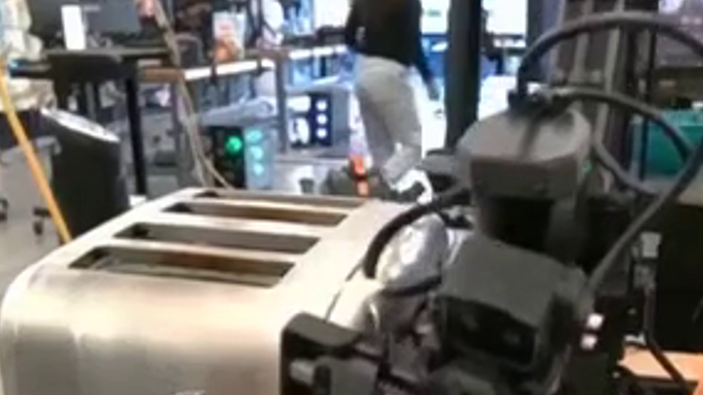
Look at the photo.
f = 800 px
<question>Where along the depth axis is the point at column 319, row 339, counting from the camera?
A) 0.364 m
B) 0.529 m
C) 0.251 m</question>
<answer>A</answer>
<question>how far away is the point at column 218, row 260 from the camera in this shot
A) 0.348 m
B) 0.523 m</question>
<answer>B</answer>
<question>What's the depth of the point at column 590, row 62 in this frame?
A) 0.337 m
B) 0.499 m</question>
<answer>B</answer>
